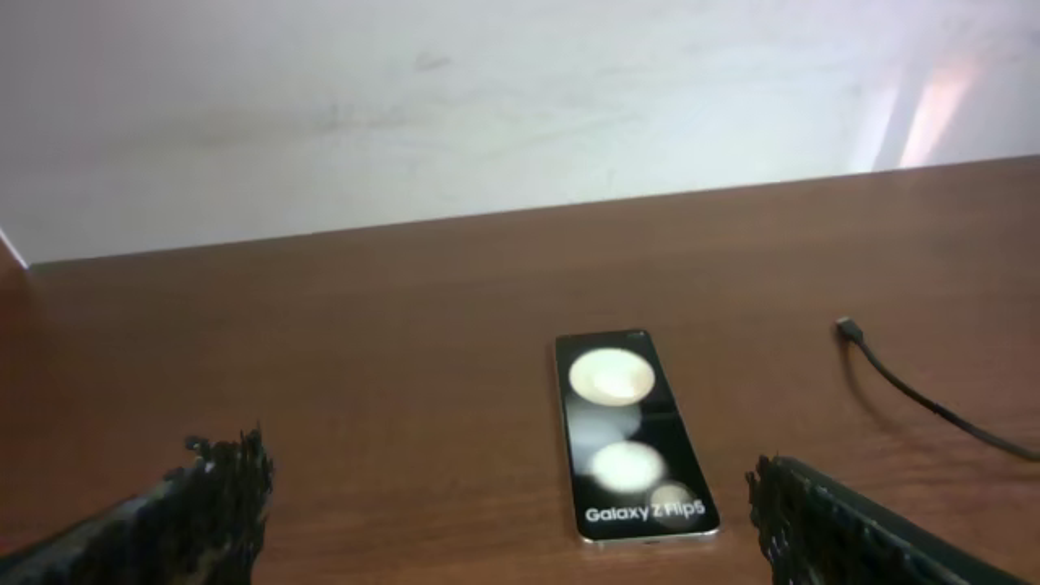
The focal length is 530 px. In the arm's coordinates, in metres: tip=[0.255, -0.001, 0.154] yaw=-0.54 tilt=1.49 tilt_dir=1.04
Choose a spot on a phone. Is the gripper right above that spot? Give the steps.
Phone: pixel (644, 502)
Going straight down, the gripper lands: below the picture
Offset right in the picture ≈ 0.047 m
Offset up in the picture ≈ 0.112 m
Picture right, in the arm's axes = (cos(yaw), sin(yaw)) = (cos(-0.54), sin(-0.54)) = (0.858, -0.514)
Picture up, in the arm's axes = (-sin(yaw), cos(yaw)) = (0.514, 0.858)
Move = offset right × picture right + offset up × picture up = 0.047 × (0.858, -0.514) + 0.112 × (0.514, 0.858) = (0.098, 0.072) m
Target = tip + move = (0.255, -0.001) + (0.098, 0.072) = (0.353, 0.071) m
Distance to move = √(0.098² + 0.072²) = 0.122 m
Lined up (within 0.02 m)? 0.122 ≥ 0.02, so no
